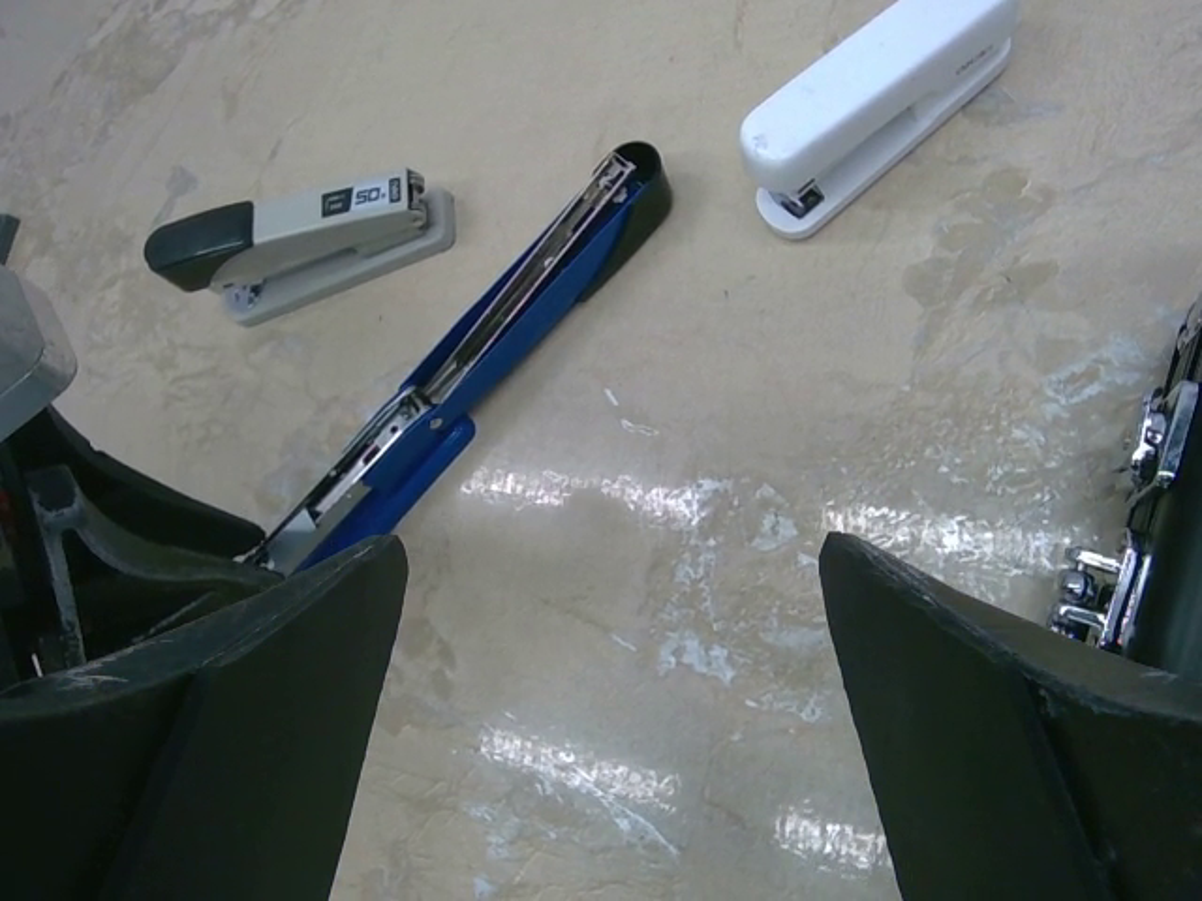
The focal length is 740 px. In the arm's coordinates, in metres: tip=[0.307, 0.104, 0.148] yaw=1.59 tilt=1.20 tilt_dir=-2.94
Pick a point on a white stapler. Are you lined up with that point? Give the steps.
White stapler: at (861, 107)
Going straight down, the gripper lands at: (769, 607)
Gap right in the image: about 0.052 m
Gap up in the image: about 0.157 m
Image right, in the arm's axes = (cos(yaw), sin(yaw)) = (cos(1.59), sin(1.59)) = (-0.019, 1.000)
Image up, in the arm's axes = (-sin(yaw), cos(yaw)) = (-1.000, -0.019)
Move = gap right * image right + gap up * image up = 0.052 * (-0.019, 1.000) + 0.157 * (-1.000, -0.019) = (-0.158, 0.049) m
Goal = tip + move = (0.307, 0.104) + (-0.158, 0.049) = (0.149, 0.153) m
Length of the move = sqrt((-0.158)^2 + 0.049^2) = 0.165 m
Lined up (within 0.02 m)? 0.165 >= 0.02, so no
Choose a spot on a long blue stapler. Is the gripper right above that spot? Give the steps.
Long blue stapler: at (423, 427)
Going straight down, the gripper lands at: (769, 607)
Gap right in the image: about -0.140 m
Gap up in the image: about 0.079 m
Image right, in the arm's axes = (cos(yaw), sin(yaw)) = (cos(1.59), sin(1.59)) = (-0.019, 1.000)
Image up, in the arm's axes = (-sin(yaw), cos(yaw)) = (-1.000, -0.019)
Move = gap right * image right + gap up * image up = -0.140 * (-0.019, 1.000) + 0.079 * (-1.000, -0.019) = (-0.076, -0.142) m
Goal = tip + move = (0.307, 0.104) + (-0.076, -0.142) = (0.231, -0.038) m
Length of the move = sqrt((-0.076)^2 + (-0.142)^2) = 0.161 m
Lined up (within 0.02 m)? 0.161 >= 0.02, so no
